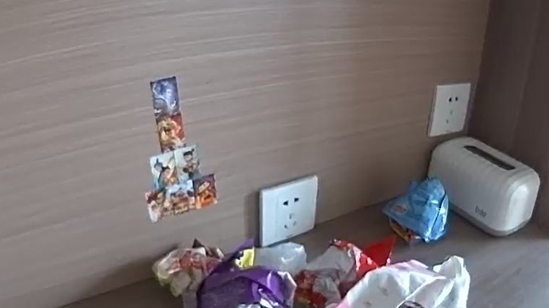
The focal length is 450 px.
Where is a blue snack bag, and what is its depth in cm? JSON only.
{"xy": [418, 215], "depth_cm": 58.6}
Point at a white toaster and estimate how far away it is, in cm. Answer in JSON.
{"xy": [491, 189], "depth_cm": 61.1}
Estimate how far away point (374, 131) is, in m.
0.619
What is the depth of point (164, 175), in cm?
47.7
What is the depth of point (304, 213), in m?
0.610
